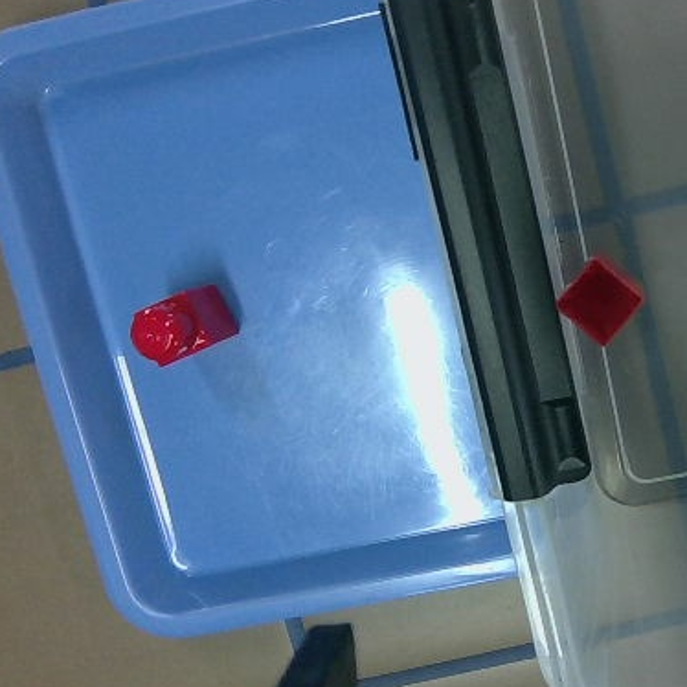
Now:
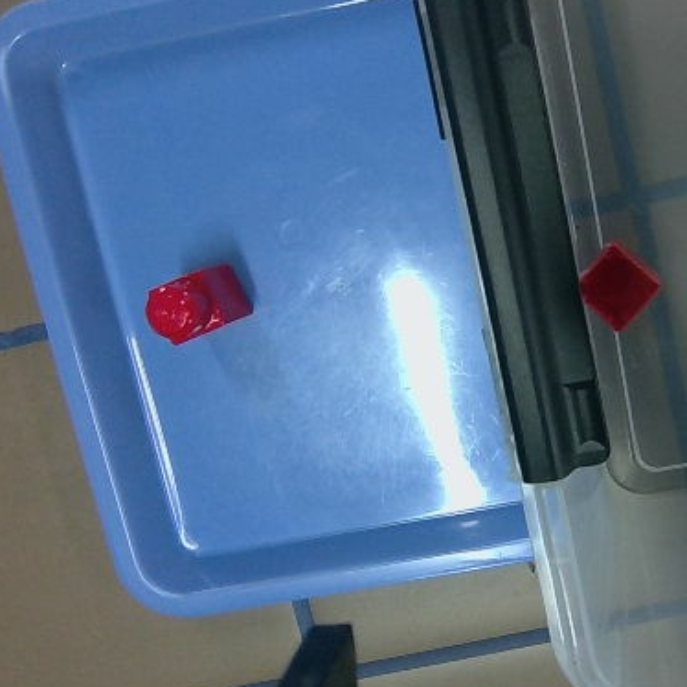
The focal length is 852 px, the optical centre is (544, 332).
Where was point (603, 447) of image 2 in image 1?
[583, 463]
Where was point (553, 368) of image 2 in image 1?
[531, 385]
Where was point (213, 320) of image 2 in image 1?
[199, 341]
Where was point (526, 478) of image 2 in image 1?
[507, 495]
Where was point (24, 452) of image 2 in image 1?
[14, 476]
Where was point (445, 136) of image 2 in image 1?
[418, 157]
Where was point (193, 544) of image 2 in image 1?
[185, 564]
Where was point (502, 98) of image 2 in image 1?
[473, 118]
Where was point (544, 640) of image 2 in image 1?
[537, 654]
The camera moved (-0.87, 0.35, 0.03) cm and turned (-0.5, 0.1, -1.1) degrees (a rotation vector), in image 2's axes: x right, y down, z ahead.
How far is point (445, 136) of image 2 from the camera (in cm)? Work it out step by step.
Same point in image 1: (418, 157)
Lens distortion: small
With the camera's turn undone = (418, 157) rotated by (0.5, -0.1, 1.1) degrees = (420, 147)
Parallax in x = 420 − 445 = -25 px
Pixels from centre = 420 − 544 = -124 px
Depth = (focal length × move right − pixels from centre × move ahead) ÷ parallax = (852 × (-0.87) − (-124) × 0.03) ÷ (-25) = (-741.24 − (-3.72)) ÷ (-25) = -737.52 ÷ (-25) = 29.5 cm
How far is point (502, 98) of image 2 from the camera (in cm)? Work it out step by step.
Same point in image 1: (473, 118)
Lens distortion: small
With the camera's turn undone = (473, 118) rotated by (0.5, -0.1, 1.1) degrees = (476, 109)
Parallax in x = 476 − 502 = -26 px
Pixels from centre = 476 − 544 = -68 px
Depth = (focal length × move right − pixels from centre × move ahead) ÷ parallax = (852 × (-0.87) − (-68) × 0.03) ÷ (-26) = (-741.24 − (-2.04)) ÷ (-26) = -739.2 ÷ (-26) = 28.4 cm
